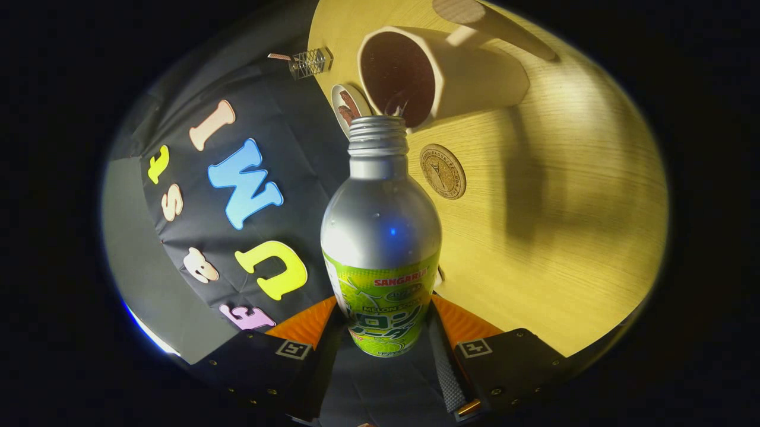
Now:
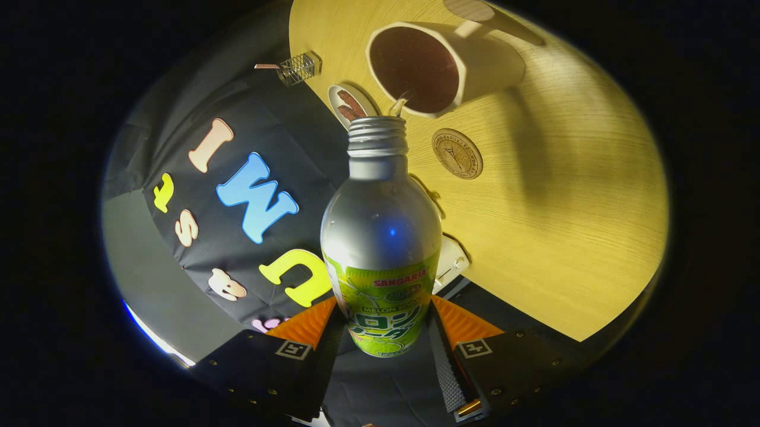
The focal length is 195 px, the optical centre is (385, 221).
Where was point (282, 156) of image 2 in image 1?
[277, 146]
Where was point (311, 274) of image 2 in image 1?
[285, 268]
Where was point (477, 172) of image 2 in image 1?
[459, 193]
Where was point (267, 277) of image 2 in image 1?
[241, 265]
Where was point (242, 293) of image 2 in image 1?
[214, 276]
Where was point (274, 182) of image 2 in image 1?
[264, 171]
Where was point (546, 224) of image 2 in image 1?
[521, 256]
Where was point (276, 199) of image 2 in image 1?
[263, 188]
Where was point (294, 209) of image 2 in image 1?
[279, 200]
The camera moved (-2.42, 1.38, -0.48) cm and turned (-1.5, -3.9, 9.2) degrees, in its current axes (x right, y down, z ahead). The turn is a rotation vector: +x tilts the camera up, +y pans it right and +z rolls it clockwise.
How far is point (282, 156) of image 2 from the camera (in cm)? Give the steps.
Same point in image 1: (277, 146)
Lens distortion: too large to triangulate
Depth: about 70.0 cm
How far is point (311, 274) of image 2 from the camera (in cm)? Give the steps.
Same point in image 1: (285, 268)
Lens distortion: too large to triangulate
Depth: about 82.6 cm
